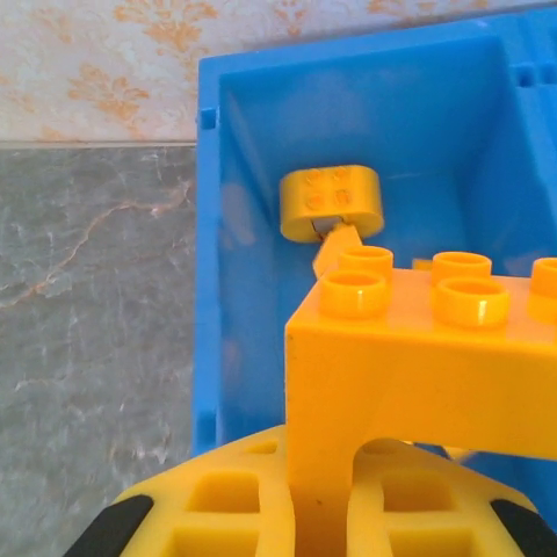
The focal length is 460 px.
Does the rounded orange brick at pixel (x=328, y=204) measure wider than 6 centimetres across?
No.
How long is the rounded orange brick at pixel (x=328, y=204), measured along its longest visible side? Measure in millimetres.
About 60 millimetres.
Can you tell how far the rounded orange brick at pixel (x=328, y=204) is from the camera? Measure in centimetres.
Roughly 26.5 centimetres.
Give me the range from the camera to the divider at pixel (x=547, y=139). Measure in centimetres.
I'd estimate 18.6 centimetres.
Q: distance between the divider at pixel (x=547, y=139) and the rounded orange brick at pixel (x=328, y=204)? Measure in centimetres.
Somewhere around 11.8 centimetres.
